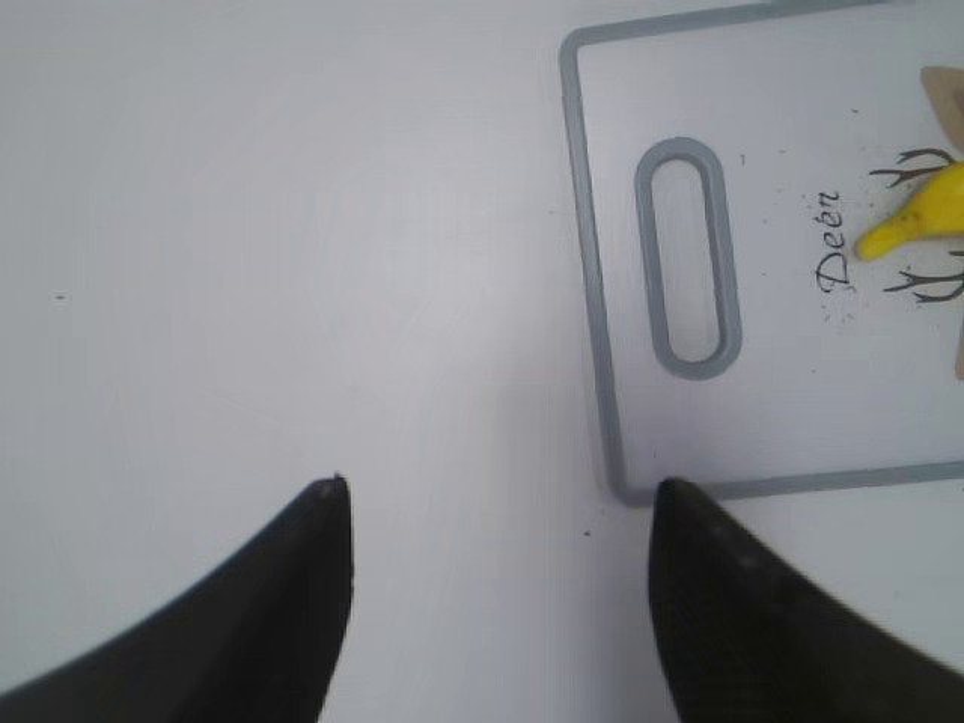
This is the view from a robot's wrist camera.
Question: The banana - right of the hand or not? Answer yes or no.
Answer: yes

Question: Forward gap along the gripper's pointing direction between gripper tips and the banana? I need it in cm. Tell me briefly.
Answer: About 21.3 centimeters along the axis.

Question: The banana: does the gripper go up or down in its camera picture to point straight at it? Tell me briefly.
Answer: Move up in the image.

